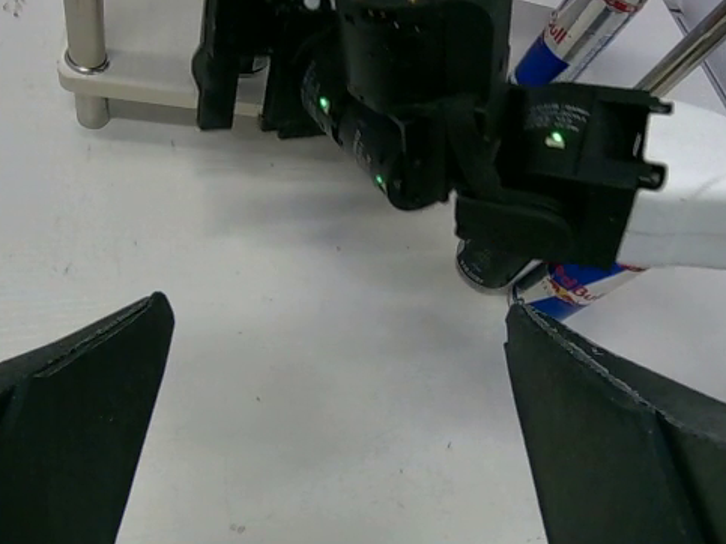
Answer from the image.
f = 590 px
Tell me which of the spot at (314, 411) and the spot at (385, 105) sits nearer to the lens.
The spot at (385, 105).
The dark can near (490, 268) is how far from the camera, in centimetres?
49.6 centimeters.
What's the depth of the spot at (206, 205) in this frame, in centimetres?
47.5 centimeters.
